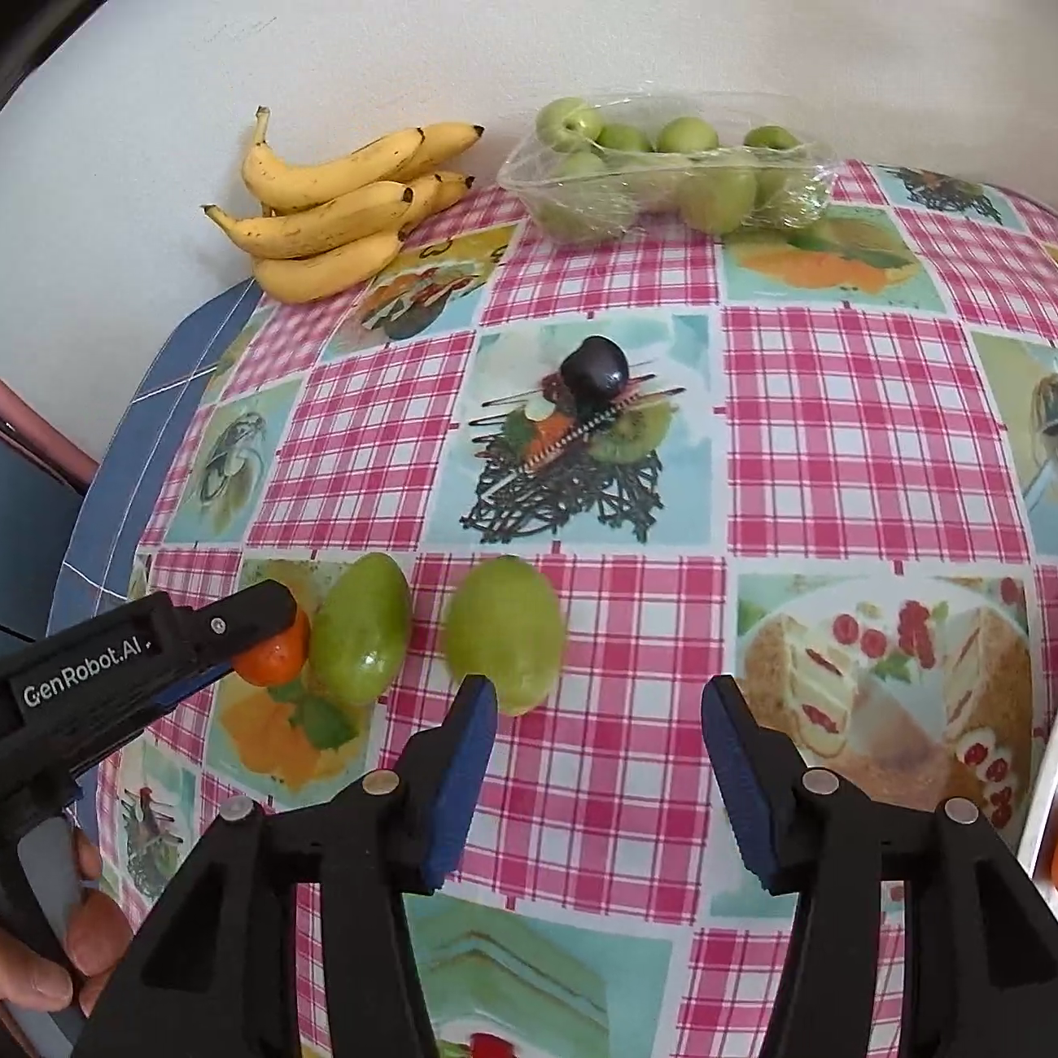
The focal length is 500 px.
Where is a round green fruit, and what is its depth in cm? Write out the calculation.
Pixel: (504, 626)
Opposite edges: (453, 595), (560, 668)
Apparent size = √((560 − 453)² + (668 − 595)²) = 130 px
Actual size ≈ 4.2 cm
Depth = focal length × actual size ÷ apparent size = 500 × 4.2 ÷ 130 = 16.2 cm
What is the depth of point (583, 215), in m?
0.22
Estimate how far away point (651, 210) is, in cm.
21.8
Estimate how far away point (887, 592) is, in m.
0.15
